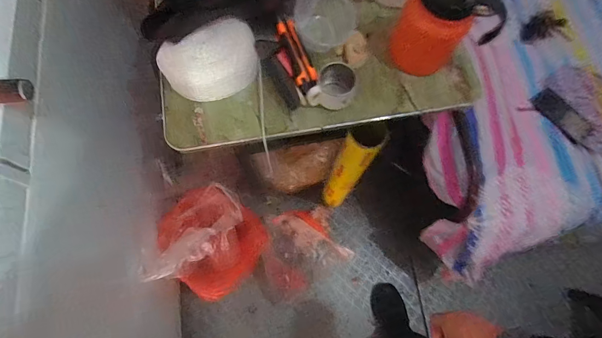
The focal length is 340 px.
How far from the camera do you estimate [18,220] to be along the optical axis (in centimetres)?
46.8

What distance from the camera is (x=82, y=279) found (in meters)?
0.612

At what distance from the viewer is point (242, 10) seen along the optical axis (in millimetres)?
627

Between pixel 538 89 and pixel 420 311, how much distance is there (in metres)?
0.785

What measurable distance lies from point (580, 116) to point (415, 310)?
76.8cm

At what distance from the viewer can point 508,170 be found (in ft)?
2.724

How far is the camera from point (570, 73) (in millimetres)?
937

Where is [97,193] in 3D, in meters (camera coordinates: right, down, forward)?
(-0.429, 0.051, 0.706)

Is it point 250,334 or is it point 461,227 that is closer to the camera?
point 461,227

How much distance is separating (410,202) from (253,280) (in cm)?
63.4

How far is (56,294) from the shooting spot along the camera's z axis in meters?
0.531

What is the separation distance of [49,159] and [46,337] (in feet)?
0.891

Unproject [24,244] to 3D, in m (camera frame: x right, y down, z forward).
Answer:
(-0.391, 0.107, 0.474)

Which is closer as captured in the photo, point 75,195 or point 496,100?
point 75,195

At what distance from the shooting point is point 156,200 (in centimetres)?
96.6

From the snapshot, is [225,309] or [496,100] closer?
[496,100]

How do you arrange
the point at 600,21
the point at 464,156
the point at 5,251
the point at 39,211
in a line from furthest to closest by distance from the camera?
the point at 600,21, the point at 464,156, the point at 39,211, the point at 5,251

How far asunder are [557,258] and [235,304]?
43.45 inches

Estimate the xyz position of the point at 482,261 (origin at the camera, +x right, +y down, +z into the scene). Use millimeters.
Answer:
(465, 238, 860)

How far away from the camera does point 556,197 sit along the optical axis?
2.740 feet

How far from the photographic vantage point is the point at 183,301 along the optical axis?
114.4 cm

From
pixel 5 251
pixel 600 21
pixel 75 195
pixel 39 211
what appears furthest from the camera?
pixel 600 21

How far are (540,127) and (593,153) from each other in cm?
15.1
